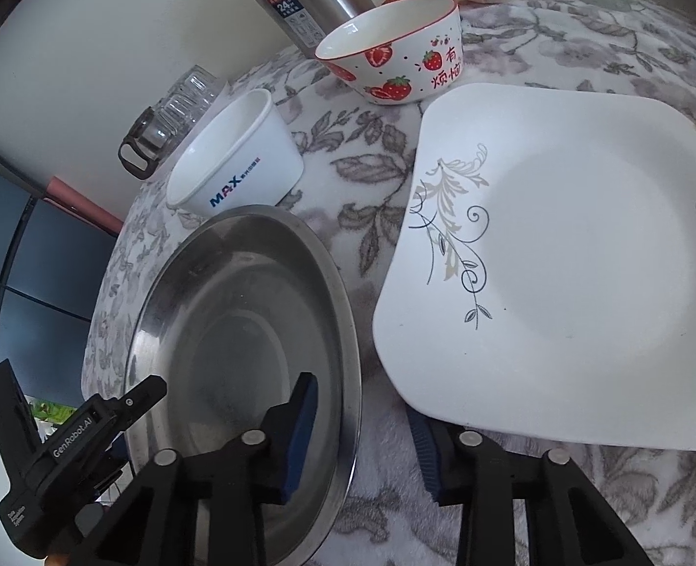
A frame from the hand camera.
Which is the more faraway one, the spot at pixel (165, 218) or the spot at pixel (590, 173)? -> The spot at pixel (165, 218)
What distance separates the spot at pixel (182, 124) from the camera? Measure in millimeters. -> 442 mm
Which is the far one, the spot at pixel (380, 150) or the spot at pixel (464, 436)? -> The spot at pixel (380, 150)
